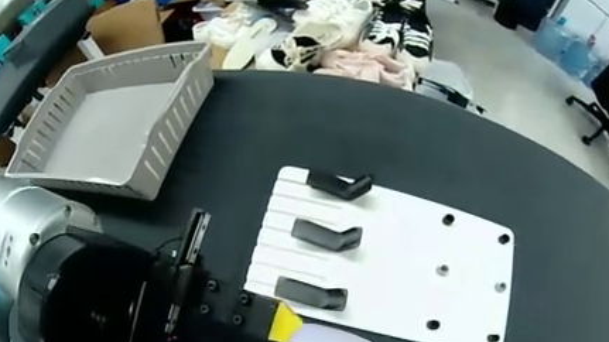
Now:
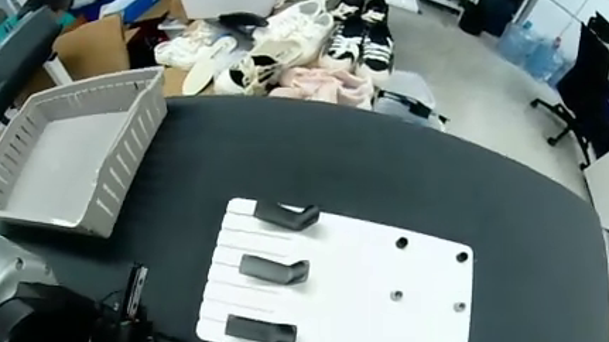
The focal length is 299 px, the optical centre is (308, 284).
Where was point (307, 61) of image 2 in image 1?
[348, 44]
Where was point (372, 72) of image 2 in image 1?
[412, 58]
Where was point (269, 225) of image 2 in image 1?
[320, 193]
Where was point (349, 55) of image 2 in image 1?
[390, 41]
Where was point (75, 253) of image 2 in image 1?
[118, 215]
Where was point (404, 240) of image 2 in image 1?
[451, 218]
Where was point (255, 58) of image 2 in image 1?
[296, 39]
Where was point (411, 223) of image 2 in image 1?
[457, 202]
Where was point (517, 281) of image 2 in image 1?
[554, 268]
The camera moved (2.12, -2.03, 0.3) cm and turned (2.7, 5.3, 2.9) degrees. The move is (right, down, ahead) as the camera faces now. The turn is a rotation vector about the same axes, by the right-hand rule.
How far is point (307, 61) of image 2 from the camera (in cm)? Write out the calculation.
In image 1: (348, 44)
Lens distortion: too large to triangulate
Depth by eye ≈ 66.2 cm
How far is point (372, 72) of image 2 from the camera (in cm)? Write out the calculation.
In image 1: (412, 58)
Lens distortion: too large to triangulate
Depth by eye ≈ 64.4 cm
